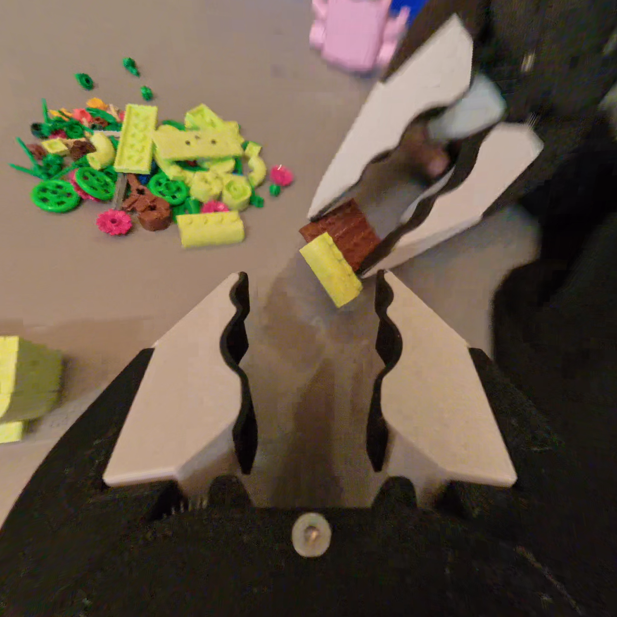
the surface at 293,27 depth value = 30 cm
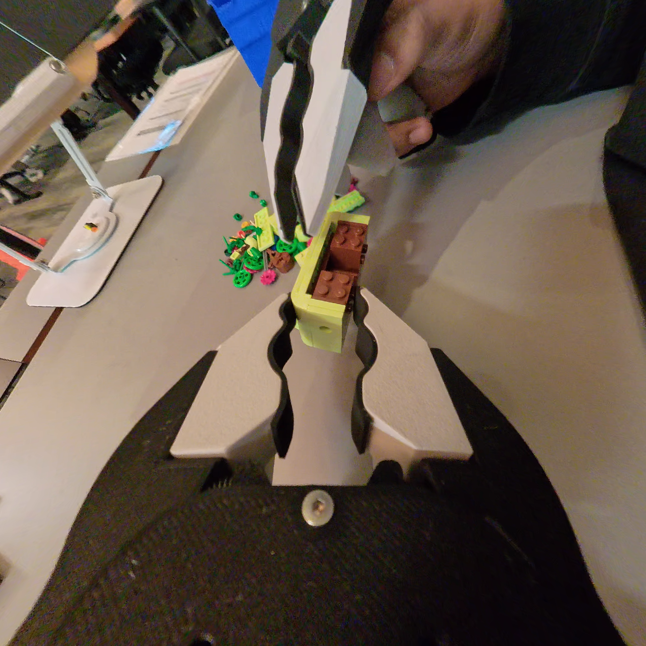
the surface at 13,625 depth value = 18 cm
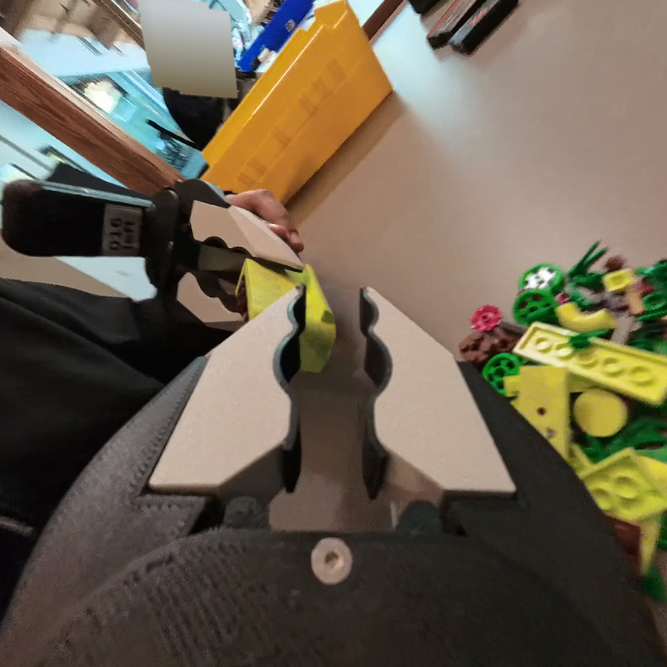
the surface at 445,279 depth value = 21 cm
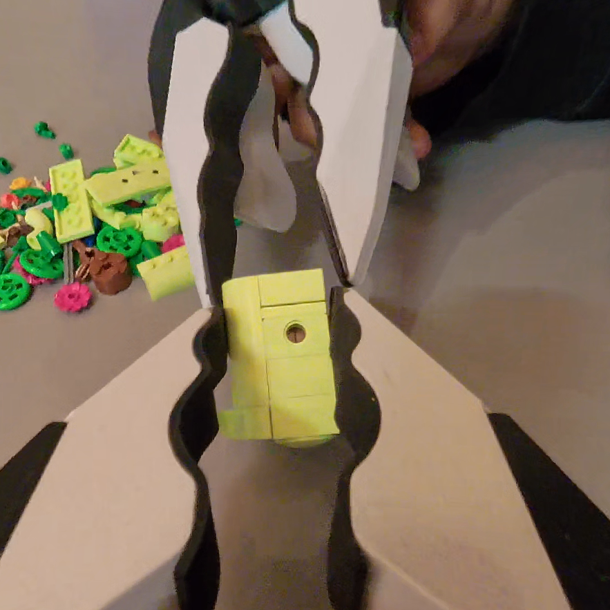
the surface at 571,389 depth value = 21 cm
